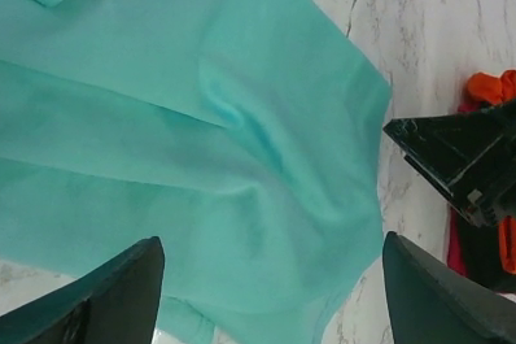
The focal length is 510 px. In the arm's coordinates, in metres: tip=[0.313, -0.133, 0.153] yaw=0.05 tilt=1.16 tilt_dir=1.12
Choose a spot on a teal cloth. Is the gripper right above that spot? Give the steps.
Teal cloth: at (180, 100)
Spot straight below the gripper: (63, 236)
Gap right in the picture ≈ 0.055 m
Gap up in the picture ≈ 0.069 m
Picture right, in the arm's axes = (cos(yaw), sin(yaw)) = (cos(0.05), sin(0.05)) = (0.999, 0.050)
Picture up, in the arm's axes = (-sin(yaw), cos(yaw)) = (-0.050, 0.999)
Move = gap right * picture right + gap up * picture up = 0.055 * (0.999, 0.050) + 0.069 * (-0.050, 0.999) = (0.051, 0.072) m
Target = tip + move = (0.313, -0.133) + (0.051, 0.072) = (0.364, -0.061) m
Distance to move = sqrt(0.051^2 + 0.072^2) = 0.088 m
Lined up (within 0.02 m)? 0.088 >= 0.02, so no
